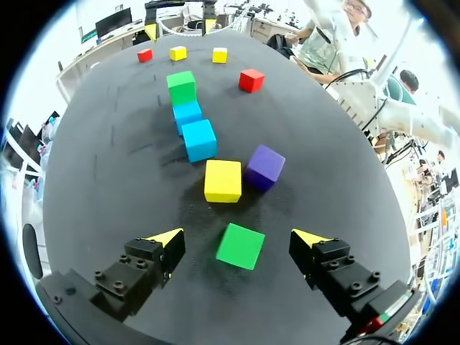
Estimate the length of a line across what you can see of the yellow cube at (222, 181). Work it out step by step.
True size ≈ 3.1 cm
Opposite edges: (204, 180), (240, 182)
Size in the image = √((240 - 204)² + (182 - 180)²) = 36 px
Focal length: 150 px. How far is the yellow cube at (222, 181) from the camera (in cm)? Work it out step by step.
Distance from the camera = focal length × true size / size in the image = 150 × 3.1 / 36 = 12.9 cm
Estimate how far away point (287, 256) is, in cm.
13.3
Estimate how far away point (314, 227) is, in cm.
14.9
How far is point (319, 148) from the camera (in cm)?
19.9
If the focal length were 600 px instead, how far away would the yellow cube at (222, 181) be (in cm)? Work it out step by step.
Distance from the camera = focal length × true size / size in the image = 600 × 3.1 / 36 = 51.7 cm
